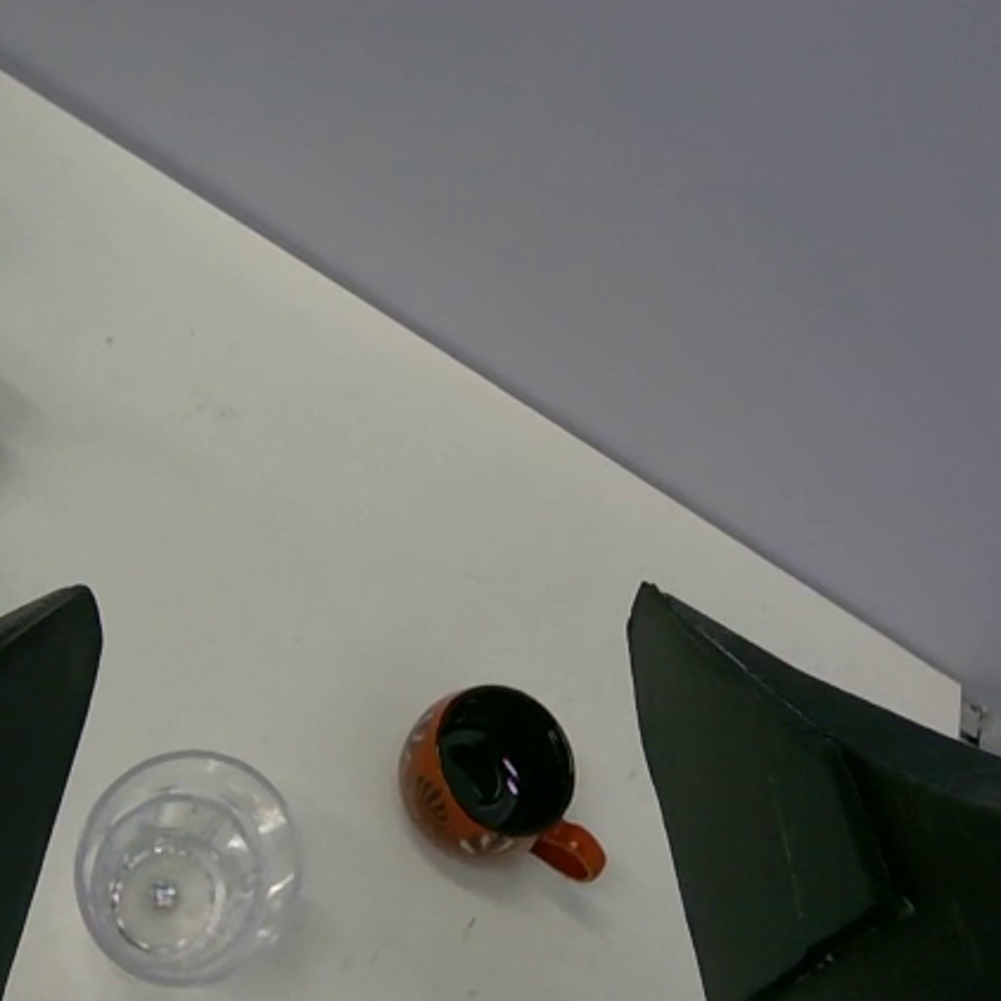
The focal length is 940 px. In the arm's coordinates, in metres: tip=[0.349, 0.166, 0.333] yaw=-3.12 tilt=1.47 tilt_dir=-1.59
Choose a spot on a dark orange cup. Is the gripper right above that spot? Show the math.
Dark orange cup: at (489, 779)
Spot straight below the gripper: (155, 927)
Offset right in the image ≈ 0.157 m
Offset up in the image ≈ 0.077 m
Image right, in the arm's axes = (cos(yaw), sin(yaw)) = (cos(-3.12), sin(-3.12)) = (-1.000, -0.022)
Image up, in the arm's axes = (-sin(yaw), cos(yaw)) = (0.022, -1.000)
Move = offset right × image right + offset up × image up = 0.157 × (-1.000, -0.022) + 0.077 × (0.022, -1.000) = (-0.155, -0.080) m
Goal = tip + move = (0.349, 0.166) + (-0.155, -0.080) = (0.194, 0.086) m
Length of the move = √((-0.155)² + (-0.080)²) = 0.174 m
Lined up (within 0.02 m)? 0.174 ≥ 0.02, so no
